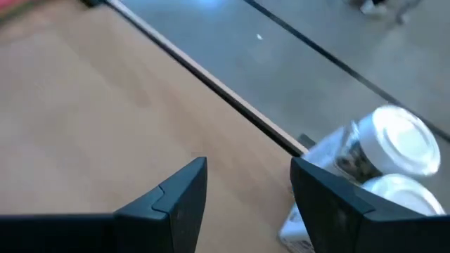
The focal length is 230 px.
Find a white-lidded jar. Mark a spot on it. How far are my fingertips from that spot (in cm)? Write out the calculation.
Where the fingertips would meet: at (250, 166), depth ≈ 10.9 cm
White-lidded jar: at (397, 140), depth ≈ 13.1 cm
Ahead = object depth − fingertip depth = 13.1 − 10.9 = 2.2 cm
Right of the fingertips ≈ 8.7 cm
Down from the fingertips ≈ -1.1 cm
Total distance = √(ahead² + right² + down²) = √(2.2² + 8.7² + (-1.1)²) = 9.0 cm
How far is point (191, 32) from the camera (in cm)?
151.3
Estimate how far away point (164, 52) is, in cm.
26.4
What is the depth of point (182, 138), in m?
0.217
